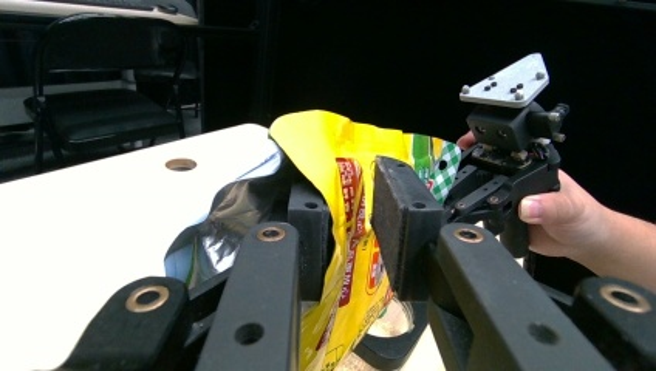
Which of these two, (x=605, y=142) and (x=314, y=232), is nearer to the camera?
(x=314, y=232)

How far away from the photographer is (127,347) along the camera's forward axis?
4.8cm

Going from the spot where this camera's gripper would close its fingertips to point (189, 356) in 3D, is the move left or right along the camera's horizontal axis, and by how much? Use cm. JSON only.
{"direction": "left", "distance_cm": 2.9}

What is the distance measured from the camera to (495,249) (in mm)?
68

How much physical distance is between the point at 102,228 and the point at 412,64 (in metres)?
0.96

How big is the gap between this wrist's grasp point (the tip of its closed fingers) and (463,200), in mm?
182

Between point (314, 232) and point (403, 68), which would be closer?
point (314, 232)

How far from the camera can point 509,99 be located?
23.4 centimetres

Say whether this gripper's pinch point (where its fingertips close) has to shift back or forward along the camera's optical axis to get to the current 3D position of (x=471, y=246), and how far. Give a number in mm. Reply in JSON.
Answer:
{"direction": "back", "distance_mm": 39}

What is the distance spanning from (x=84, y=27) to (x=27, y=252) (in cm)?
88.1

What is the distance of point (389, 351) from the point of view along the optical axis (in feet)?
0.74

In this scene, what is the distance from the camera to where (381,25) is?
1.09 meters

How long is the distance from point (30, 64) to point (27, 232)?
1.37m

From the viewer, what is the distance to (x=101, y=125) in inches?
43.16

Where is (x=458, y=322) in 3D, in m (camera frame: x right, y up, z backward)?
(0.027, -0.028, -0.069)

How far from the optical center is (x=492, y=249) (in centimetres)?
6.8

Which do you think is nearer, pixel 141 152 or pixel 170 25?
pixel 141 152

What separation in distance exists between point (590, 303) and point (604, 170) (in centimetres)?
100.8

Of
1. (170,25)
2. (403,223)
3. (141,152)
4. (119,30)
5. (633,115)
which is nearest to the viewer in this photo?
(403,223)

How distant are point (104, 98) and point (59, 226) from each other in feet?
3.67

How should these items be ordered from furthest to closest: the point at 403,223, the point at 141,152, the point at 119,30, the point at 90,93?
the point at 90,93 → the point at 119,30 → the point at 141,152 → the point at 403,223

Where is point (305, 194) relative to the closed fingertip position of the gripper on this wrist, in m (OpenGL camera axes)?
(-0.011, -0.007, 0.015)

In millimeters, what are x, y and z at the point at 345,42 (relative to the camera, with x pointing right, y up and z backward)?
(63, 509, -1189)

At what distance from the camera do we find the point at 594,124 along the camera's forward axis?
32.02 inches

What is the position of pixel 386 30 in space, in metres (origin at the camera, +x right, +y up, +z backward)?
(0.188, 0.505, -1.085)

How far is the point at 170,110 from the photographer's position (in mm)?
1319

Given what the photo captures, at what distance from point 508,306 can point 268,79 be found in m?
1.52
